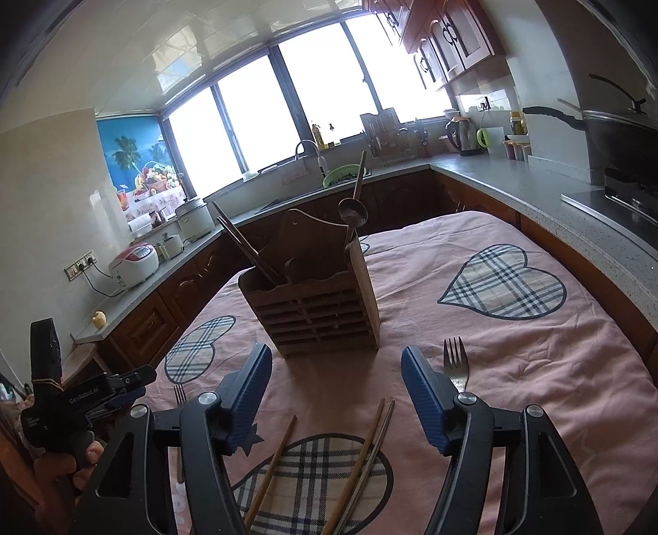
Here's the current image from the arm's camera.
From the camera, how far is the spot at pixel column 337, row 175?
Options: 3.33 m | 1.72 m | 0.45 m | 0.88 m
1.72 m
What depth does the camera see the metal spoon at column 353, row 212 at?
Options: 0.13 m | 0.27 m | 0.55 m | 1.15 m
0.27 m
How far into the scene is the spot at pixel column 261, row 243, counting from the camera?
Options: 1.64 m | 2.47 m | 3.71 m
1.64 m
